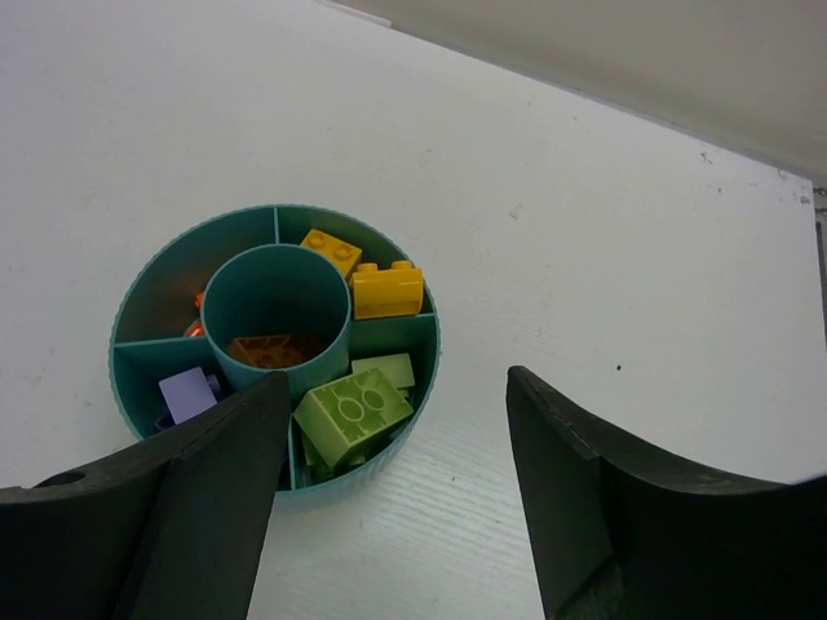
For the purple brick at (188, 394) to get to the lime green brick at (352, 412), it must be dragged across the image to the right.
To get the lime green brick at (352, 412) to the position of the central cup at (272, 289), move it in camera terms 1.6 inches to the left, 2.2 inches up and 0.8 inches forward.
